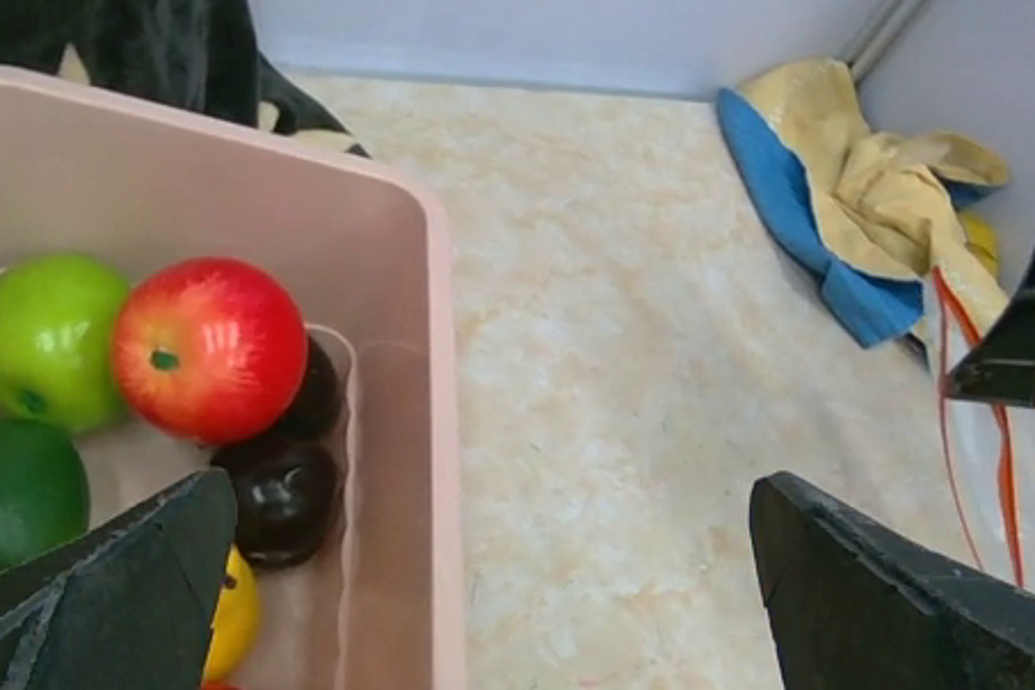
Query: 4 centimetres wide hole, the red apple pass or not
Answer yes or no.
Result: no
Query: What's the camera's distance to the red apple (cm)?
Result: 34.9 centimetres, roughly.
